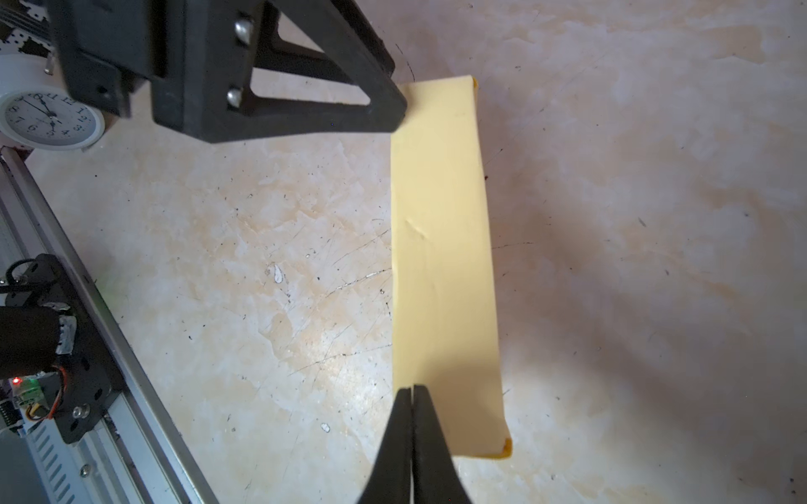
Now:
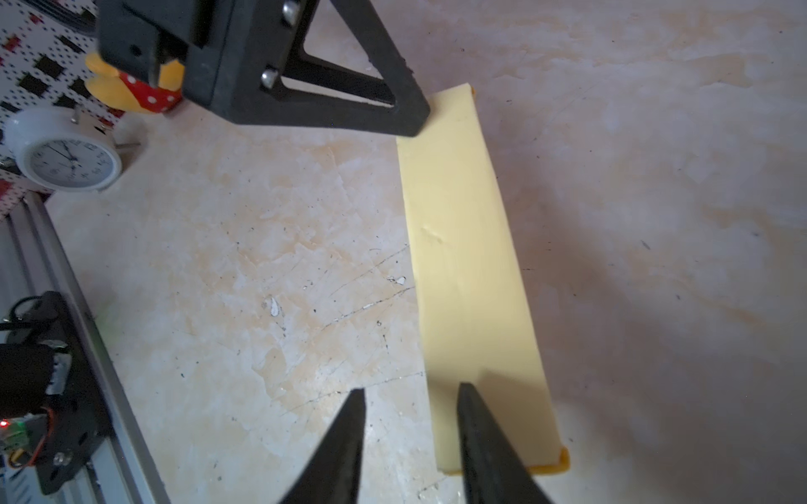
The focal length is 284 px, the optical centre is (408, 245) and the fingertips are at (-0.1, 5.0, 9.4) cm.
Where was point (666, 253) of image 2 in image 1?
[661, 230]
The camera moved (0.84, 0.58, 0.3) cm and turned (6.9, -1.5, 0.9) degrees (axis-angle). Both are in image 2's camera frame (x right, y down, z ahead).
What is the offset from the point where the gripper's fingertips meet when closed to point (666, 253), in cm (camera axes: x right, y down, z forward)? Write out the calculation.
In image 1: (661, 230)
Lens distortion: small
With the camera's turn undone = (661, 230) rotated by (-6.9, 1.5, -0.9) degrees = (675, 260)
Parallax in x = 675 − 666 = 9 px, too small to triangulate
Estimated depth ≈ 18.3 cm
Right of the camera = (x − centre x) × depth ÷ focal length = (666 − 408) × 18.3 ÷ 284 = 16.6 cm
Down from the camera = (y − centre y) × depth ÷ focal length = (253 − 245) × 18.3 ÷ 284 = 0.5 cm
From the fingertips = (right, down, depth) − fingertips = (16.6, 0.5, 18.3) − (-0.1, 5.0, 9.4) = (16.7, -4.5, 8.9) cm
If I closed now, would that point be between the fingertips? no
